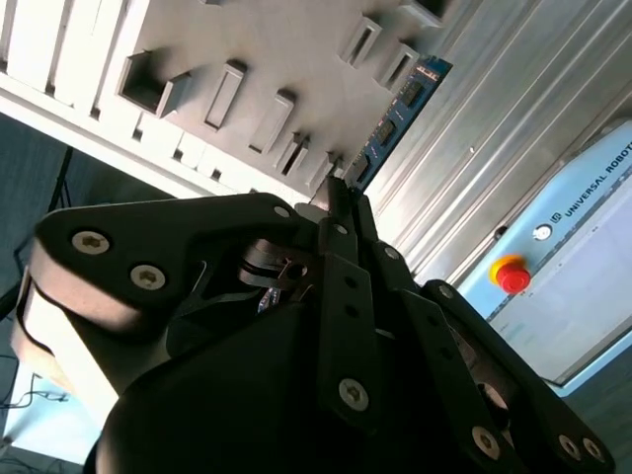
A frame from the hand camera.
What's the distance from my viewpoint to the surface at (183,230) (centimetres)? ~9.1 cm
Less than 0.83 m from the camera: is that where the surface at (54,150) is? no
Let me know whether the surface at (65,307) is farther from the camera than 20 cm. no
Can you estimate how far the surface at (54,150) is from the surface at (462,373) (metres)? ~1.447 m
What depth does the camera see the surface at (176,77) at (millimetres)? ~308 mm
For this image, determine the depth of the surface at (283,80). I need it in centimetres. ~32.9 cm
